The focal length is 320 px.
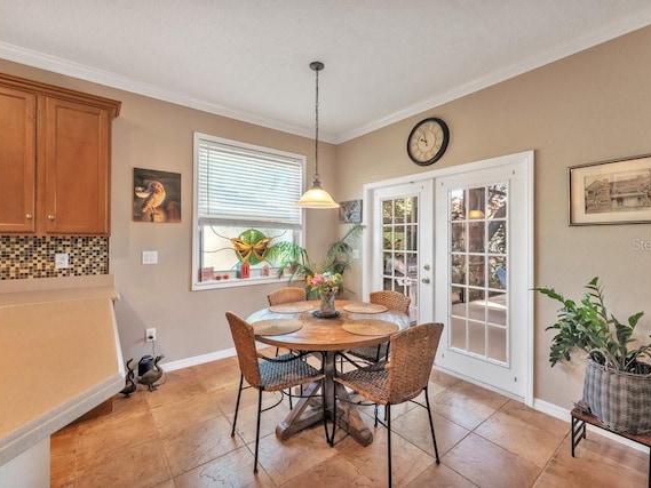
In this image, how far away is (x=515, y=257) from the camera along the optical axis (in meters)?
2.53

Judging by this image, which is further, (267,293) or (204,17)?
(267,293)

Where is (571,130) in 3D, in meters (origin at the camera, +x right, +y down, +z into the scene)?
(1.72, -0.79, 2.19)

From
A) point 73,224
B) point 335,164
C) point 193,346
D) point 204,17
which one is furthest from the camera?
point 335,164

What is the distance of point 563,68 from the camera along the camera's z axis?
2.23 m

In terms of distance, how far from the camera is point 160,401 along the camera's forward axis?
257 cm

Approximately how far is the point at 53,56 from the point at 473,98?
3.38 metres

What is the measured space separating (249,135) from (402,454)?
3241mm

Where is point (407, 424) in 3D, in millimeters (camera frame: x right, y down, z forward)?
(573, 1251, 2206)

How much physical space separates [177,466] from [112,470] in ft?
1.15

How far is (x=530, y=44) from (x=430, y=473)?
2.84 m

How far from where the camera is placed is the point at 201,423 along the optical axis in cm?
227

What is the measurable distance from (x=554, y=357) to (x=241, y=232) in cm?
300

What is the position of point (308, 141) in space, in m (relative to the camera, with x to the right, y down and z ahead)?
(-0.21, -1.29, 4.03)

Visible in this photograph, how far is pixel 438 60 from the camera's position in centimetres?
242

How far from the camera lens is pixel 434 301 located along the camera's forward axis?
10.3ft

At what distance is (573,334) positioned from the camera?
1.92 meters

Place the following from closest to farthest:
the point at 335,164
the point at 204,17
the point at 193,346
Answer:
the point at 204,17
the point at 193,346
the point at 335,164

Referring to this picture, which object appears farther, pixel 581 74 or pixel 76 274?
pixel 76 274

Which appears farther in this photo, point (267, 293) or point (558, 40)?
point (267, 293)

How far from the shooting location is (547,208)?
2321 mm

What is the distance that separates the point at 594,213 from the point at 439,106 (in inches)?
63.5

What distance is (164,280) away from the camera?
10.1 feet
